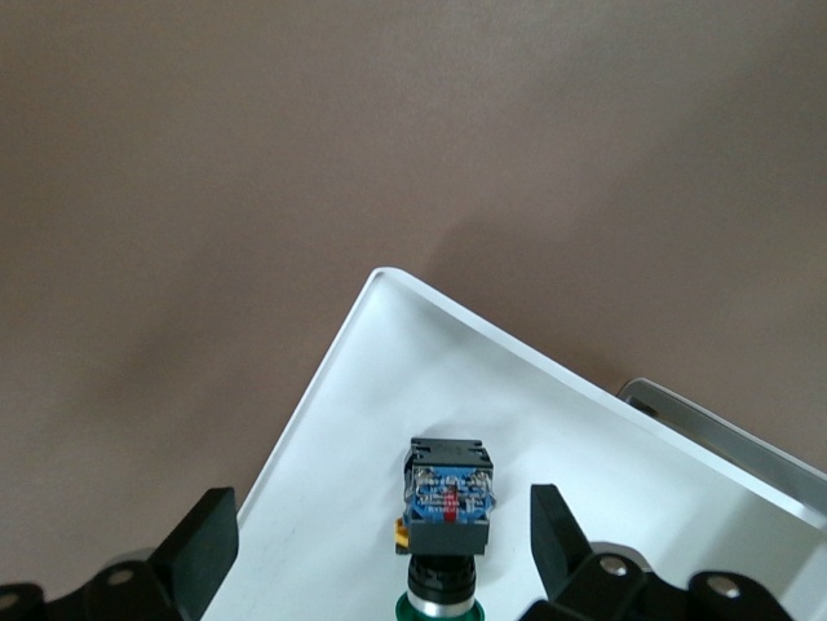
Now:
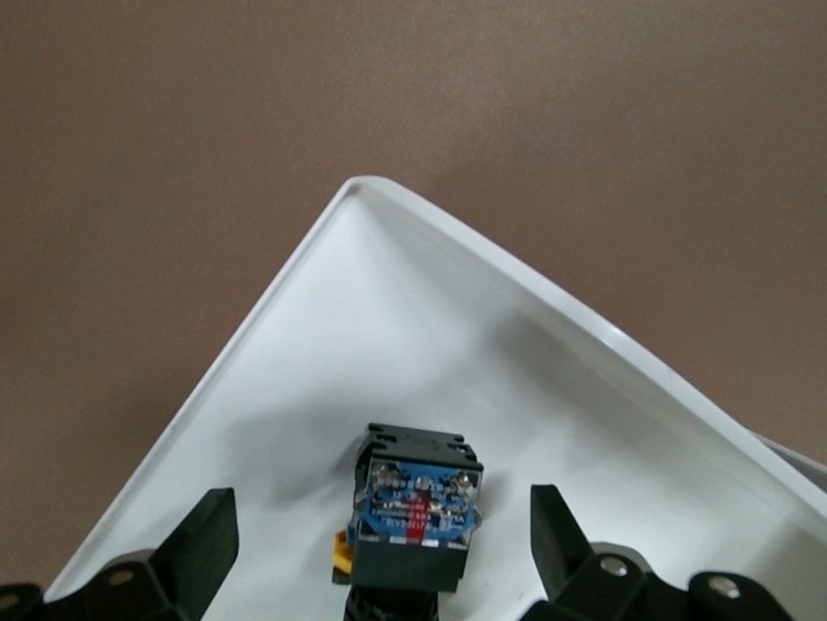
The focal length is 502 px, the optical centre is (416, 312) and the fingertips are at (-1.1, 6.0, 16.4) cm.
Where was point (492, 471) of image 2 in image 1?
[507, 463]
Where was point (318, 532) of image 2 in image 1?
[383, 519]
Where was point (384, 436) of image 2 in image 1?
[421, 448]
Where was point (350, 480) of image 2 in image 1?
[401, 481]
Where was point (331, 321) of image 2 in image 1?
[376, 371]
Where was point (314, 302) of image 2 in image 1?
[362, 359]
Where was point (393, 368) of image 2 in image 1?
[424, 397]
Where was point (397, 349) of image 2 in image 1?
[425, 383]
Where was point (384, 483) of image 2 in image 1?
[424, 482]
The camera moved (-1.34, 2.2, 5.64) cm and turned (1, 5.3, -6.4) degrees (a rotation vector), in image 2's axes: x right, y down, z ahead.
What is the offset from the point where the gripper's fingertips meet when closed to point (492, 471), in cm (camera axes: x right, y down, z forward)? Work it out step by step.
In image 1: (507, 463)
Lens distortion: small
Without the rotation = (507, 463) rotated by (-1, -5.3, 6.4) degrees = (442, 477)
Parallax in x = 442 - 492 = -50 px
Pixels from centre = 442 - 416 = 26 px
Depth = (focal length * move right - pixels from centre * move ahead) / parallax = (502 * (-1.34) - 26 * 5.64) / (-50) = (-672.68 - 146.64) / (-50) = -819.32 / (-50) = 16.4 cm
Right of the camera = (x - centre x) * depth / focal length = (492 - 416) * 16.4 / 502 = 2.5 cm
Down from the camera = (y - centre y) * depth / focal length = (471 - 312) * 16.4 / 502 = 5.2 cm
Offset = (right, down, depth) - fingertips = (2.5, 5.2, 16.4) - (-1.1, 6.0, 16.4) = (3.6, -0.8, 0.0) cm
Between the fingers? maybe
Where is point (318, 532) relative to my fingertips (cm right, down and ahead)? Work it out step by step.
In image 1: (383, 519)
Lens distortion: small
Without the rotation = (383, 519) rotated by (-1, -5.3, 6.4) degrees = (312, 524)
Parallax in y = 524 - 532 = -8 px, too small to triangulate
Depth ~ 16.7 cm
Right of the camera = (x - centre x) * depth / focal length = (318 - 416) * 16.7 / 502 = -3.3 cm
Down from the camera = (y - centre y) * depth / focal length = (532 - 312) * 16.7 / 502 = 7.3 cm
Offset = (right, down, depth) - fingertips = (-3.3, 7.3, 16.7) - (-1.1, 6.0, 16.4) = (-2.2, 1.3, 0.3) cm
Between the fingers? maybe
